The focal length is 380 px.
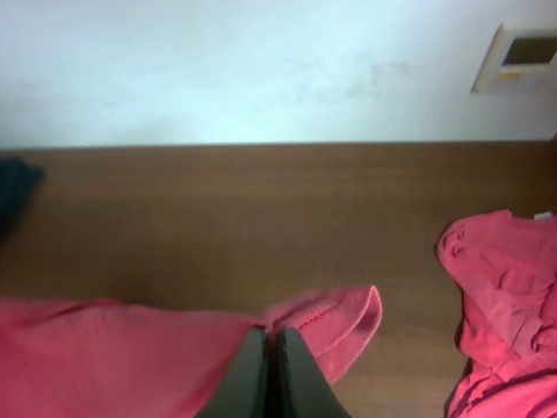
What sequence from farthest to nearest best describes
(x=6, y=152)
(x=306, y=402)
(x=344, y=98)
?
(x=6, y=152) > (x=344, y=98) > (x=306, y=402)

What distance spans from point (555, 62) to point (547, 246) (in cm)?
32.2

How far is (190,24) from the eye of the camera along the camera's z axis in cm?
62.3

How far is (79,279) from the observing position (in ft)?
2.200

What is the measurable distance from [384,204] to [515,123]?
1.092 feet

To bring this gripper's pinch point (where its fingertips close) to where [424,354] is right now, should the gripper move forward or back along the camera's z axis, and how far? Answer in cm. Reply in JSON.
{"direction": "forward", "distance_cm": 47.4}

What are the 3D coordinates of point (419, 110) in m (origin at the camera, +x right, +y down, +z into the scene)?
(0.283, -0.197, 0.759)

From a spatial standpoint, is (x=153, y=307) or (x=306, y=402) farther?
(x=153, y=307)

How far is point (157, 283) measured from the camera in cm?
65.7

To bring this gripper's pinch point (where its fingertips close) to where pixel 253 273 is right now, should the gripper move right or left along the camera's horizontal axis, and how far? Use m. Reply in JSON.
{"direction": "left", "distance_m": 0.042}

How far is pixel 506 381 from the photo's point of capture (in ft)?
1.759

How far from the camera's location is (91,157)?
84.8 cm

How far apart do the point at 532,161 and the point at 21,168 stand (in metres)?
1.070

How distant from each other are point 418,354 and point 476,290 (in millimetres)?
149

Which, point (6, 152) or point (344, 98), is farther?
point (6, 152)

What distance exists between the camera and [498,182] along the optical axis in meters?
0.752

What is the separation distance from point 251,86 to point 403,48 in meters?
0.280

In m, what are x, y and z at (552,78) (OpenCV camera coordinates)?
(0.498, -0.237, 0.686)

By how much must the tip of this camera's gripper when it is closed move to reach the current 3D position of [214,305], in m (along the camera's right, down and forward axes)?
(-0.106, 0.128, 0.535)

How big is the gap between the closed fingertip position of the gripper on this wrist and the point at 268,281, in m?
0.563

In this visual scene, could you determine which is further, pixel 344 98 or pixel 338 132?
pixel 338 132

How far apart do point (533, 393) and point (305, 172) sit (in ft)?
1.701

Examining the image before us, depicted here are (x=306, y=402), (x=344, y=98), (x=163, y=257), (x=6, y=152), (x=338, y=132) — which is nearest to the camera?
(x=306, y=402)

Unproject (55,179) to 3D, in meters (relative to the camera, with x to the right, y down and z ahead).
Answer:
(-0.492, -0.065, 0.815)

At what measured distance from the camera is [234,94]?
0.738m

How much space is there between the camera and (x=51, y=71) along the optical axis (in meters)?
0.704

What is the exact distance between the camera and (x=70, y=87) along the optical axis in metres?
0.733
